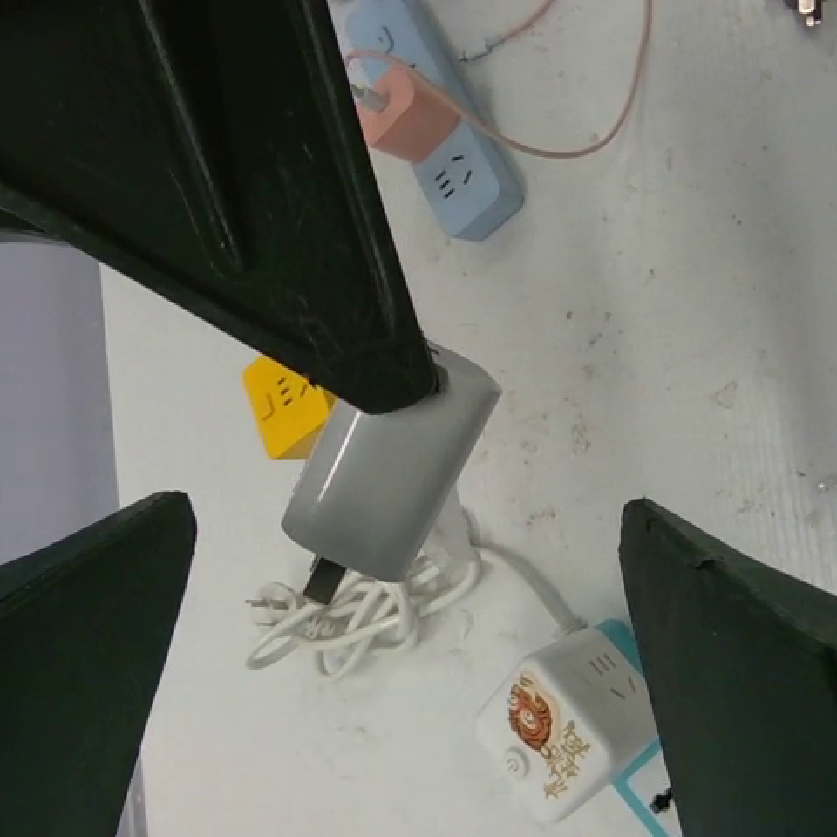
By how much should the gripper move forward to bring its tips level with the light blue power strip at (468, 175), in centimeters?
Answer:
29.2 cm in the pointing direction.
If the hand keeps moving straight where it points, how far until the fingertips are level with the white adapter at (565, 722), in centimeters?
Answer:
The white adapter at (565, 722): 2.2 cm.
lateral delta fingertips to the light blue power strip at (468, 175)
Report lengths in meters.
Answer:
Should be 0.023 m to the right.
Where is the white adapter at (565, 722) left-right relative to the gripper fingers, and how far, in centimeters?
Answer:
6.1 cm to the right, roughly.
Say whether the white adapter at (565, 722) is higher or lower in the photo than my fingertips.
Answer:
In the photo, the white adapter at (565, 722) appears lower than the fingertips.
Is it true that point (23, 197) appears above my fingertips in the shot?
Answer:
Yes.
